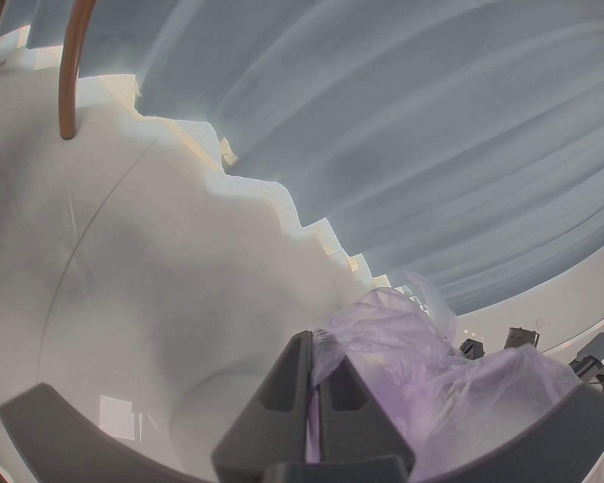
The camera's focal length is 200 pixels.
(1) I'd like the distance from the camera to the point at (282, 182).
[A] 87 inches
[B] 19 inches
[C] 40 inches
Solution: [B] 19 inches
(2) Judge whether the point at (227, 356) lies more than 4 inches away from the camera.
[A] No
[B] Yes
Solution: [B] Yes
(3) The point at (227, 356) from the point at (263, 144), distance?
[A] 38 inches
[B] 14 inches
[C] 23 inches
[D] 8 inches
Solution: [B] 14 inches
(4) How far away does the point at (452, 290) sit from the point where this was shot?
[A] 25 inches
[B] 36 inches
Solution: [B] 36 inches
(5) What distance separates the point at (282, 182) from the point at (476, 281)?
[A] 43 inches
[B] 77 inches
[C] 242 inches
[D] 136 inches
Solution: [A] 43 inches
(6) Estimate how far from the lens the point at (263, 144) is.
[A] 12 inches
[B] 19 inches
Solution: [A] 12 inches
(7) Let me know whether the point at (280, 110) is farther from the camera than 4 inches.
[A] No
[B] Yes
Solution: [B] Yes
